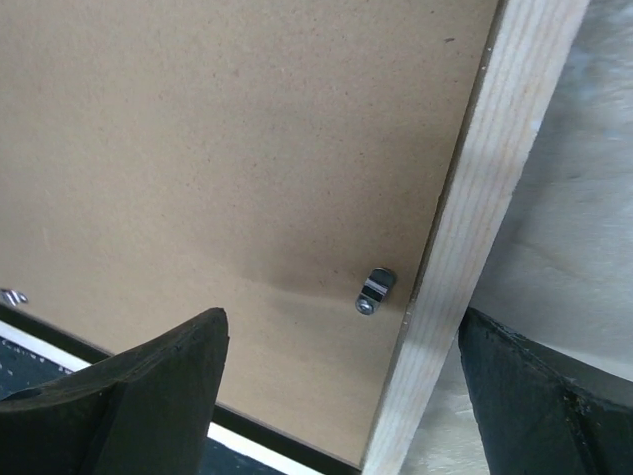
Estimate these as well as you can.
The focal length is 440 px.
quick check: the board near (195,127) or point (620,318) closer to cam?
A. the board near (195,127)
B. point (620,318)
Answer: B.
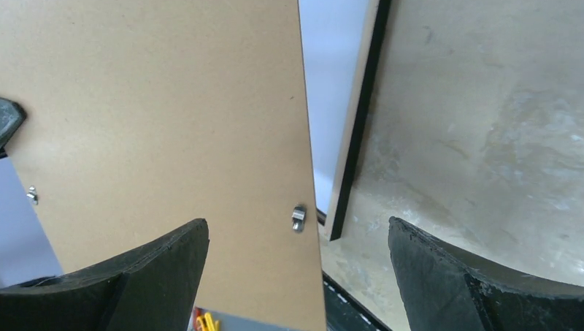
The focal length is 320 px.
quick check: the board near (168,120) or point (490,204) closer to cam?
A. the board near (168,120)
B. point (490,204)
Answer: A.
